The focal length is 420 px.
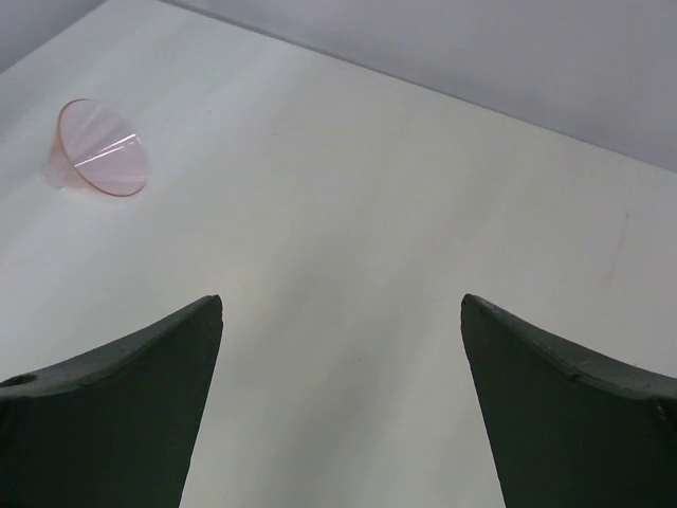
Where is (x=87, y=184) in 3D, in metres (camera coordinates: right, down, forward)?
(-0.321, -0.091, 0.514)

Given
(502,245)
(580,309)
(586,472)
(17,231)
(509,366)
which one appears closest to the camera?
(586,472)

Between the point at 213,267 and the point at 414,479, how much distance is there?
0.28m

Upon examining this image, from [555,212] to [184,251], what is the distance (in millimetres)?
420

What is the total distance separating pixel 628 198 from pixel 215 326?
0.51 m

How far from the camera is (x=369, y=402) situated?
373 mm

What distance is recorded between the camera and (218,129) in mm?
553

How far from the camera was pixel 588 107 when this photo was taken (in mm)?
489

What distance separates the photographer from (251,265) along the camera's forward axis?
44.7 centimetres

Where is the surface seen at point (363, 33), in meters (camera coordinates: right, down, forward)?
(0.027, -0.308, 0.565)

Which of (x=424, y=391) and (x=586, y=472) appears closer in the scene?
(x=586, y=472)

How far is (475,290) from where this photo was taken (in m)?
0.42

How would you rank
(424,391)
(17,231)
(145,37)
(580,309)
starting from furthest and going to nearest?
(145,37) → (17,231) → (580,309) → (424,391)

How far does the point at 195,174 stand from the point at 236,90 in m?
0.16

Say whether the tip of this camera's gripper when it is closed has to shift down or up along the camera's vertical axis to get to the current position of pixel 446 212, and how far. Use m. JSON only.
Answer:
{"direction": "up", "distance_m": 0.068}

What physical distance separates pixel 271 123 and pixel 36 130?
0.33 metres

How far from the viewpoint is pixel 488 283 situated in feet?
1.40

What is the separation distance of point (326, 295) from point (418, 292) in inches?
3.71

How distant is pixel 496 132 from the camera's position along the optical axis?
1.734 feet

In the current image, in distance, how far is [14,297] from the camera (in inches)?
17.27

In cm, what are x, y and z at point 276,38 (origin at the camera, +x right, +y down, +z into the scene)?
(-10.5, -34.4, 64.7)

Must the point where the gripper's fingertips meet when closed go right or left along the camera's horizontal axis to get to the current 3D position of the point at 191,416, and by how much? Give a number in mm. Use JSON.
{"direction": "left", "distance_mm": 43}

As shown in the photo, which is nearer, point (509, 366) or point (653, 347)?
point (509, 366)

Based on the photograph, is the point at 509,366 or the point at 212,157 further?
the point at 212,157

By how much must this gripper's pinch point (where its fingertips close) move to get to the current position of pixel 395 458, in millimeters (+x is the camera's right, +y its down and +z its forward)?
(45, 154, 200)

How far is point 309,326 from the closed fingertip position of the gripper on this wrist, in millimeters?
268

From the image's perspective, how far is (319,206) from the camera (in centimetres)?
48.2
